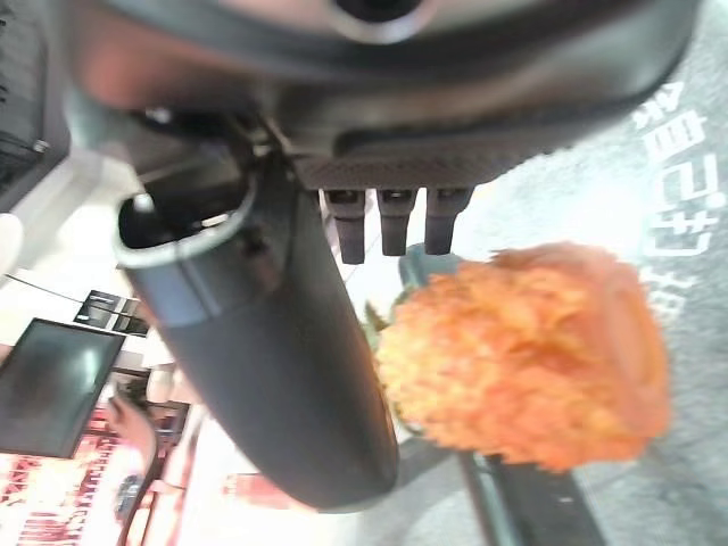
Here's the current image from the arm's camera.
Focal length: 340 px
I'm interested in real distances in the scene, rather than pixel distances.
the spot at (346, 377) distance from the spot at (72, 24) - 7.0 cm
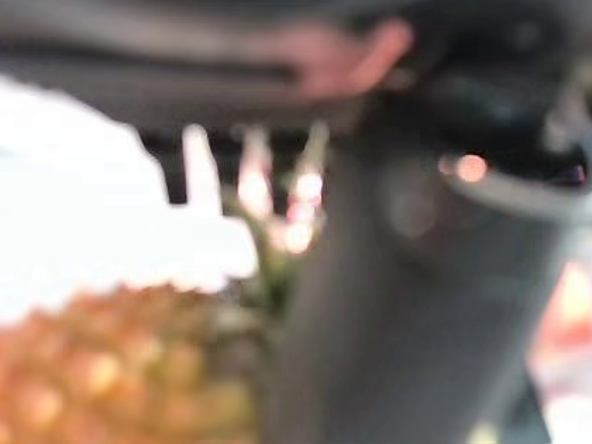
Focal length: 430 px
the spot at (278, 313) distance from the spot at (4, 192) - 16.0 cm
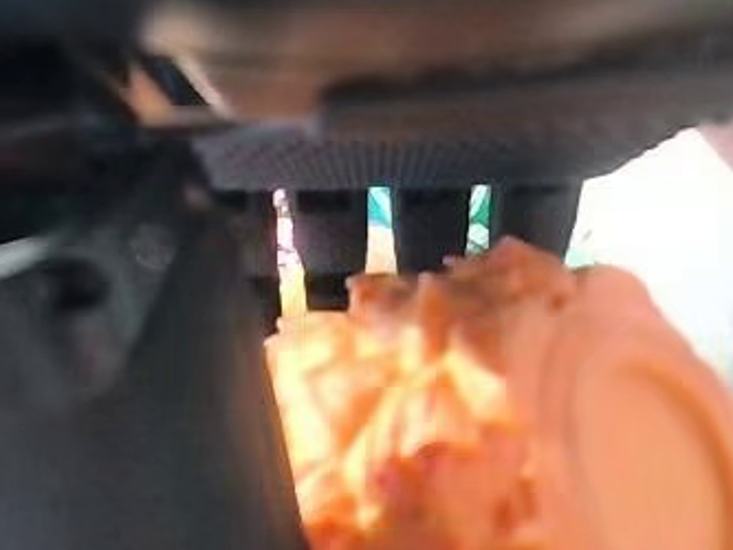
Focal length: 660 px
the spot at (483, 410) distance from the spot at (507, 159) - 3.3 cm
